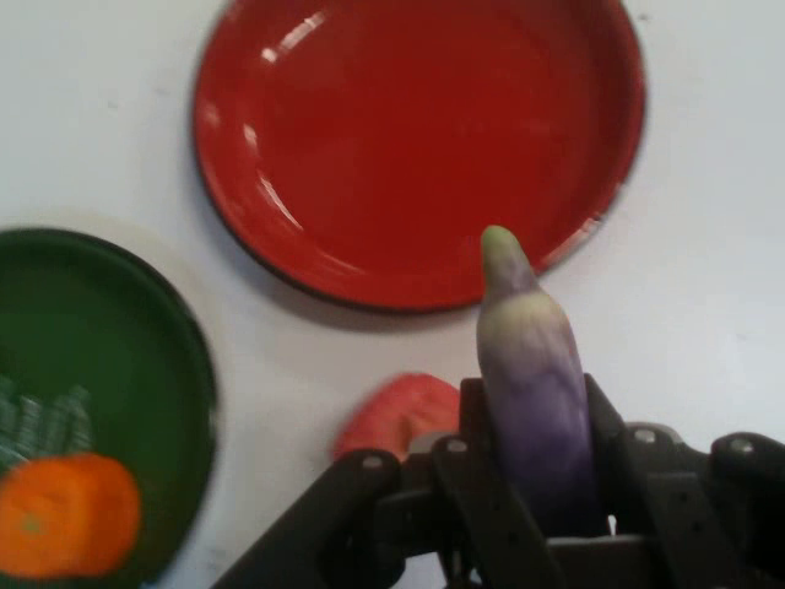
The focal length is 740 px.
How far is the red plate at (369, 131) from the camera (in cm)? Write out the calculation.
Physical span ~ 22.7 cm
Edges: (198, 155), (633, 155)
Span in the image = 633 - 198 = 435 px
Depth = focal length * physical span / span in the image = 740 * 22.7 / 435 = 38.6 cm
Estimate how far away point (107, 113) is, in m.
0.439
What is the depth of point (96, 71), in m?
0.446
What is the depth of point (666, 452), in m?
0.131
